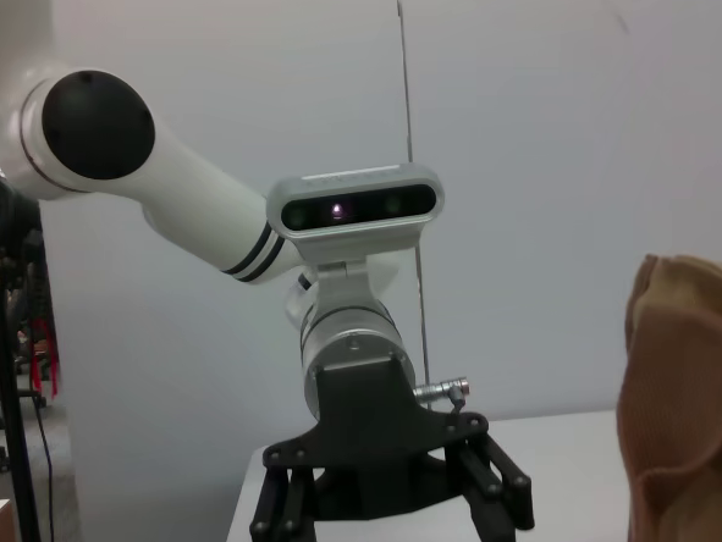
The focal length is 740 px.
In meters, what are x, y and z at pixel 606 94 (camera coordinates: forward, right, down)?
(0.824, 0.272, -0.196)

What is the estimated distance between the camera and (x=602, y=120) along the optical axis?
828mm

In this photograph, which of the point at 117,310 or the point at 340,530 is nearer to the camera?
the point at 340,530

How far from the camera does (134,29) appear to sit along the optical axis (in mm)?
821

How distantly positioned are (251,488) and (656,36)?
0.657 m

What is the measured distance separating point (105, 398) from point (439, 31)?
0.568 m

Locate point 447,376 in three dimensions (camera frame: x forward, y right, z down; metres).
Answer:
(0.871, 0.102, 0.125)

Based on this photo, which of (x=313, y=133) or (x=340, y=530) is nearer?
(x=340, y=530)

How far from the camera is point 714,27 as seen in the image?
815mm

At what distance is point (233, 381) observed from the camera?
0.873m

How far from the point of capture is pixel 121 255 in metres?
0.851

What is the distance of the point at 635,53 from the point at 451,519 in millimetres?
535

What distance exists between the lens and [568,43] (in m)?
0.816

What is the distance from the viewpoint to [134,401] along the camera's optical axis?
876 mm

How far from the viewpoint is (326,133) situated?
835mm

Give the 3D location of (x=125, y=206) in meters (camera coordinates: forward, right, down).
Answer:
(0.842, -0.266, -0.072)

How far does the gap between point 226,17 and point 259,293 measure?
0.308 metres

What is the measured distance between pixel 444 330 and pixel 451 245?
0.326 ft

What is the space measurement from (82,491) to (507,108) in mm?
665

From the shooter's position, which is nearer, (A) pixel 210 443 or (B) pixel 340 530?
(B) pixel 340 530

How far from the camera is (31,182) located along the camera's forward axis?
0.459 metres
